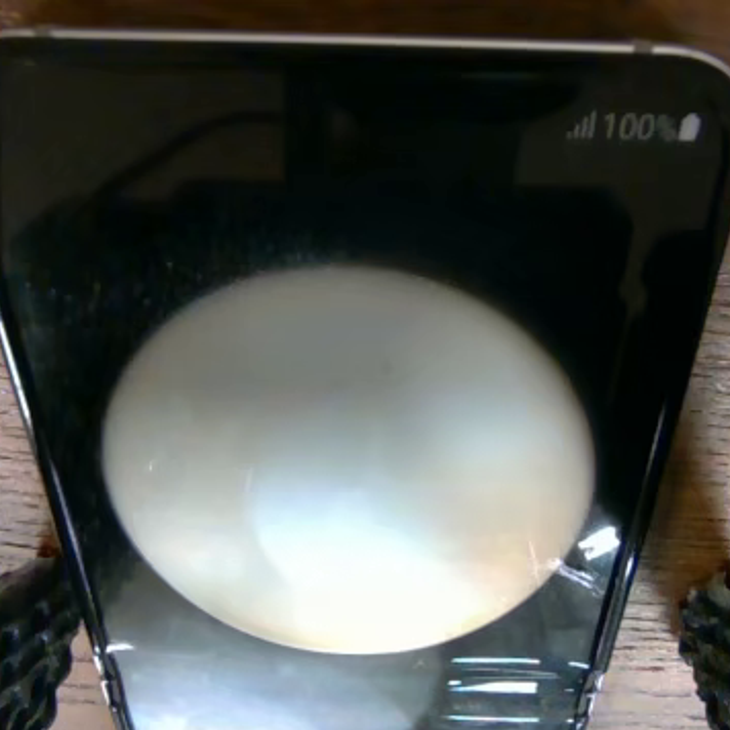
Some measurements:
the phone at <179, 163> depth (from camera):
6.3 cm
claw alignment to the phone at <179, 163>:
2.0 cm to the left / 6.2 cm up
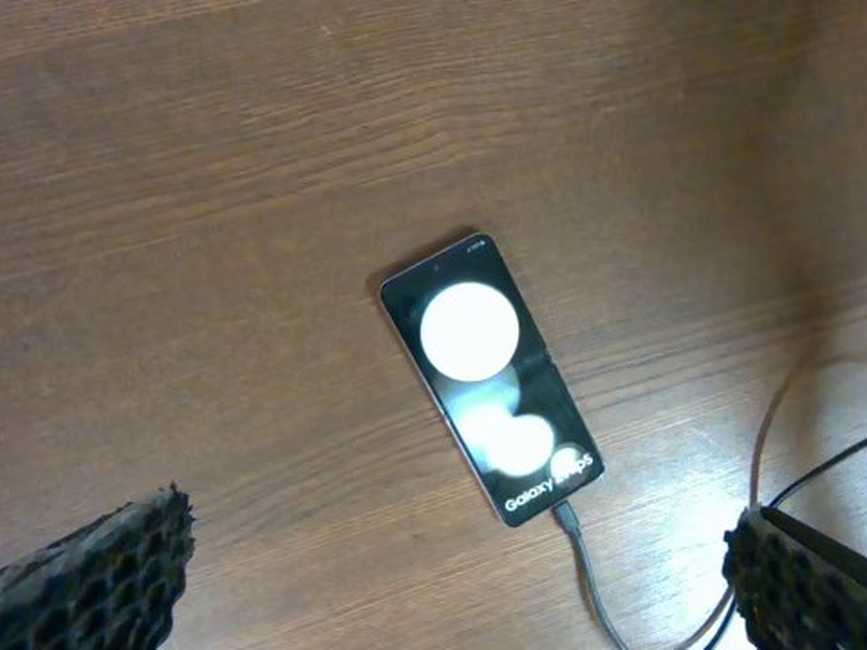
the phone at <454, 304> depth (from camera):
32.8 cm
